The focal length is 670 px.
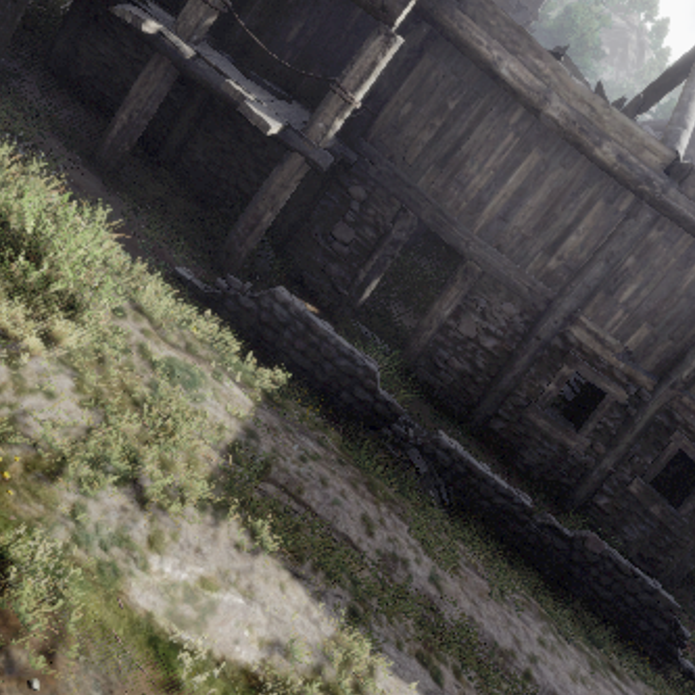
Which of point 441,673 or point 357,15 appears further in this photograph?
point 357,15

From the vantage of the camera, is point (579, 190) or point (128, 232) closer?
point (128, 232)

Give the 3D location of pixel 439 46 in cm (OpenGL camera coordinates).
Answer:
(150, 490, -1125)

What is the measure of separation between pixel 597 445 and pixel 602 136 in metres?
5.42

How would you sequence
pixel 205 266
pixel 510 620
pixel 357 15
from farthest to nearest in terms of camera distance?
pixel 357 15 → pixel 205 266 → pixel 510 620

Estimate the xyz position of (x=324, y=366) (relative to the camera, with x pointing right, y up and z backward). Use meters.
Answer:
(-0.31, -0.28, -9.09)

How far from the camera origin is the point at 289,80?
38.3 feet

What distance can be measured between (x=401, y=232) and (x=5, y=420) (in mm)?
8285

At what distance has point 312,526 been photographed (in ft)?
21.1

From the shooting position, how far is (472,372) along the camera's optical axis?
12.4m

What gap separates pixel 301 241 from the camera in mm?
12292

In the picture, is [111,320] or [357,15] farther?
[357,15]

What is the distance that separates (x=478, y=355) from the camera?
12340mm

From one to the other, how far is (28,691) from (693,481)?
40.2 ft

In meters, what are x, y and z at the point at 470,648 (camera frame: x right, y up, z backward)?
(1.24, -3.05, -6.61)

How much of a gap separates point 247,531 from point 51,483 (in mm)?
1718

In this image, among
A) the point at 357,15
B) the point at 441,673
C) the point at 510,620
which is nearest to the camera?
the point at 441,673

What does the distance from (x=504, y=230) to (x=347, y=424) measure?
212 inches

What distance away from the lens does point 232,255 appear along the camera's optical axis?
1019 centimetres

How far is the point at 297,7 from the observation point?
448 inches

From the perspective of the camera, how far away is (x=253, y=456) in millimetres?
6551

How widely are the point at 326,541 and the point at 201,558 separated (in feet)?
5.05

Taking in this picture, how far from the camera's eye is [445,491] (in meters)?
9.29
